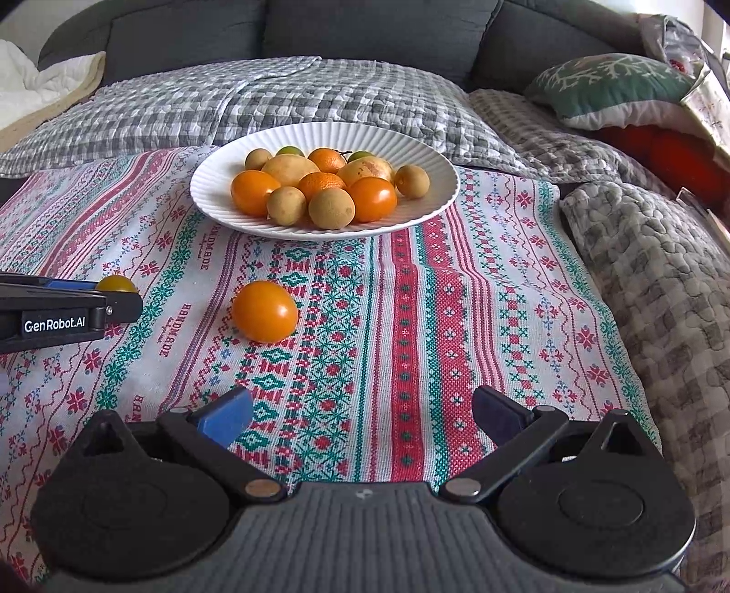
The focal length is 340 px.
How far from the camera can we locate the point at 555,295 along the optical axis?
0.692 feet

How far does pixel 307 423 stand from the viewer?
152mm

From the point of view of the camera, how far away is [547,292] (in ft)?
0.70

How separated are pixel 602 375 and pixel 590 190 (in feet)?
0.69

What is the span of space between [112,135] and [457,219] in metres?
0.47

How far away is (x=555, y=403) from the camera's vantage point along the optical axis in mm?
159

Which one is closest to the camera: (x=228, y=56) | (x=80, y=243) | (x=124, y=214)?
(x=80, y=243)

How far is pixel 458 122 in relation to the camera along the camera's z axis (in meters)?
0.35

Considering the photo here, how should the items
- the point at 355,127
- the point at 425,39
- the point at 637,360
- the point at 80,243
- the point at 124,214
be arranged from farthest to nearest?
the point at 425,39
the point at 355,127
the point at 124,214
the point at 80,243
the point at 637,360

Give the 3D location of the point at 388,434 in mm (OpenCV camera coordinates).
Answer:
(12, 57, 148)

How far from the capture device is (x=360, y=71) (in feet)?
1.88

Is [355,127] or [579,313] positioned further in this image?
[355,127]

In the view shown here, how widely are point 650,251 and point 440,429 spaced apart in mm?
240

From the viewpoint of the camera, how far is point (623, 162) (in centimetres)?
30.3

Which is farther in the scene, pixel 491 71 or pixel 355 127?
pixel 491 71

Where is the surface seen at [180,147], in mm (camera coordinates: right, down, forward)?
(-228, -205, 347)

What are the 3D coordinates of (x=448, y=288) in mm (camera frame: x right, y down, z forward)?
(53, -14, 205)

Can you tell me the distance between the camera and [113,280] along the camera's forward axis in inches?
6.86

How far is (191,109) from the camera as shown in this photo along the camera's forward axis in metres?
0.34

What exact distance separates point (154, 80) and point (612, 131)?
0.99 meters

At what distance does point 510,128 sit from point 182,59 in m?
0.88

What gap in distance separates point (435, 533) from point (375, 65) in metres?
0.81
